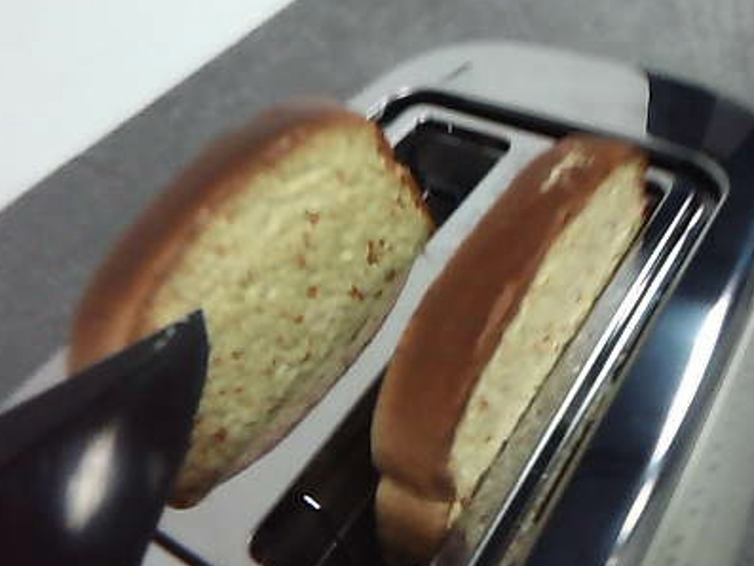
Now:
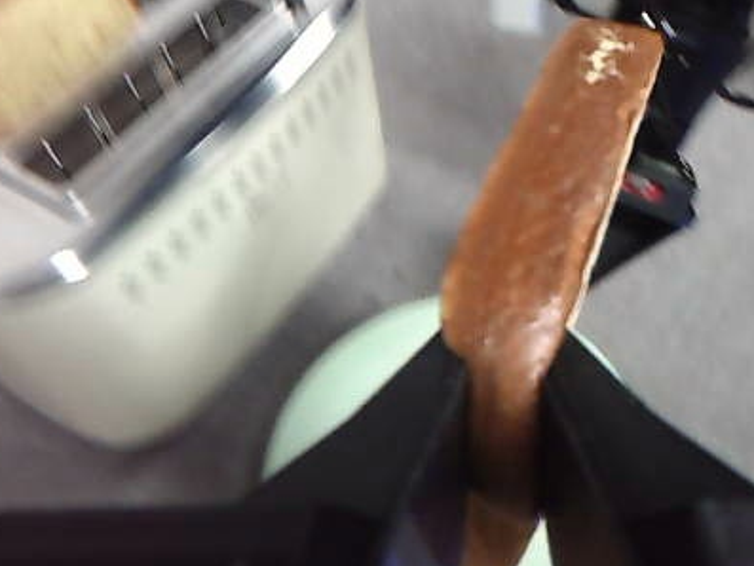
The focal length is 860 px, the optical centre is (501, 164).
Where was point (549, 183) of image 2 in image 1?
moved
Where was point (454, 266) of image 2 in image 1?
moved
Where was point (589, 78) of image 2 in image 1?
moved
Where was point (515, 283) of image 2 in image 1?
moved
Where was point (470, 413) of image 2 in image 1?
on the gripper
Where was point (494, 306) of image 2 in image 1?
moved
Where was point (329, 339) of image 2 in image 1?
out of view
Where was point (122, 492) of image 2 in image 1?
out of view
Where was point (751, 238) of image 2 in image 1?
out of view
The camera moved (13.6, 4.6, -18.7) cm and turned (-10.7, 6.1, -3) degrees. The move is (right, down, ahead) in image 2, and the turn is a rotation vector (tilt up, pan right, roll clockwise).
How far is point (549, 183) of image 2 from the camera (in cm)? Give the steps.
Same point in image 1: it moved, so can't triangulate
Depth by eye ≈ 11.5 cm
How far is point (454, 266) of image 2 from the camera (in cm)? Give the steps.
Same point in image 1: it moved, so can't triangulate
Depth by eye ≈ 11.2 cm
